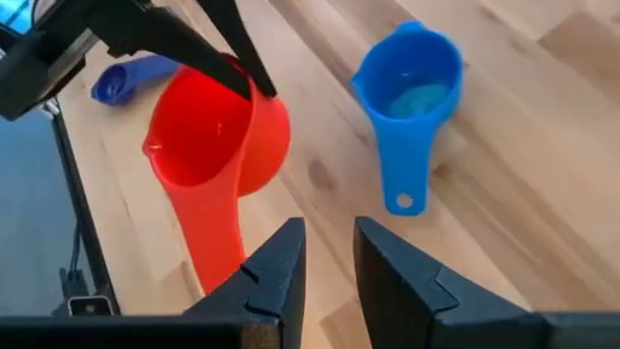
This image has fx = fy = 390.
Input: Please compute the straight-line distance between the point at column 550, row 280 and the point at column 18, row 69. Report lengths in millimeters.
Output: 320 millimeters.
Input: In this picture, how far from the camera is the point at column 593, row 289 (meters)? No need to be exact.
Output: 0.25 meters.
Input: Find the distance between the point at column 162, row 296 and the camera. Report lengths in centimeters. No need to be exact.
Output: 38 centimeters.
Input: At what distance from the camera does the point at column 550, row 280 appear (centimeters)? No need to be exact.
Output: 26 centimeters.
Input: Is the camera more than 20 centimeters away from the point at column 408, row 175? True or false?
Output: True.
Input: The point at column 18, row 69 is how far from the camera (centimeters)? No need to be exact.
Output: 16 centimeters.
